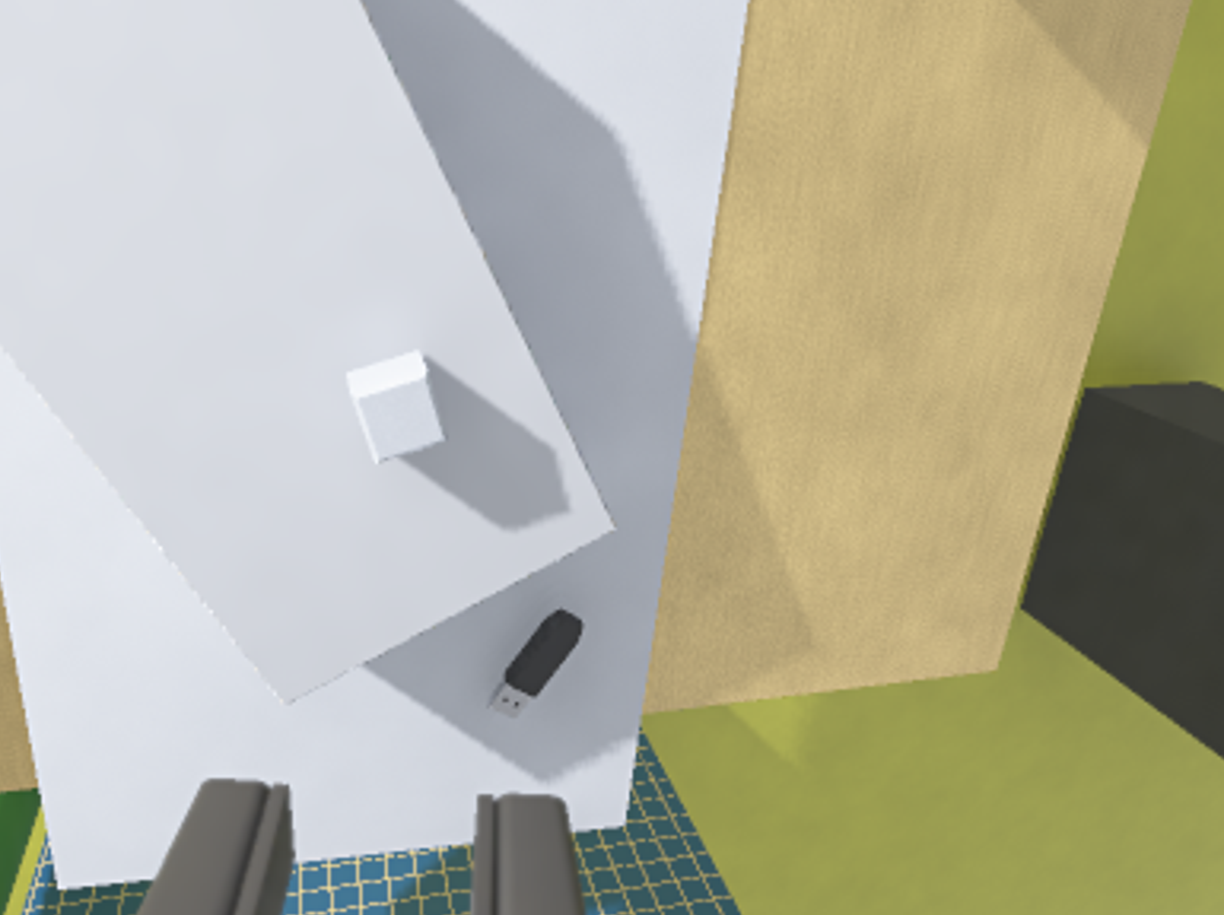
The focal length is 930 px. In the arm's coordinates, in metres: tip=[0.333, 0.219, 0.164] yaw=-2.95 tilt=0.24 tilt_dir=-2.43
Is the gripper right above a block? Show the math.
Block: at (395, 408)
Going straight down, the gripper lands at: (337, 458)
Gap right in the image ≈ 0.012 m
Gap up in the image ≈ 0.020 m
Image right, in the arm's axes = (cos(yaw), sin(yaw)) = (cos(-2.95), sin(-2.95)) = (-0.982, -0.190)
Image up, in the arm's axes = (-sin(yaw), cos(yaw)) = (0.190, -0.982)
Move = gap right × image right + gap up × image up = 0.012 × (-0.982, -0.190) + 0.020 × (0.190, -0.982) = (-0.008, -0.022) m
New position = tip + move = (0.333, 0.219) + (-0.008, -0.022) = (0.325, 0.197) m
Length of the move = √((-0.008)² + (-0.022)²) = 0.023 m
Lined up (within 0.02 m)? 0.023 ≥ 0.02, so no
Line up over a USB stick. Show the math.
USB stick: at (535, 662)
Going straight down, the gripper lands at: (337, 458)
Gap right in the image ≈ 0.069 m
Gap up in the image ≈ -0.096 m
Image right, in the arm's axes = (cos(yaw), sin(yaw)) = (cos(-2.95), sin(-2.95)) = (-0.982, -0.190)
Image up, in the arm's axes = (-sin(yaw), cos(yaw)) = (0.190, -0.982)
Move = gap right × image right + gap up × image up = 0.069 × (-0.982, -0.190) + (-0.096) × (0.190, -0.982) = (-0.086, 0.081) m
New position = tip + move = (0.333, 0.219) + (-0.086, 0.081) = (0.247, 0.300) m
Length of the move = √((-0.086)² + 0.081²) = 0.118 m
Lined up before the move (within 0.02 m)? 0.118 ≥ 0.02, so no
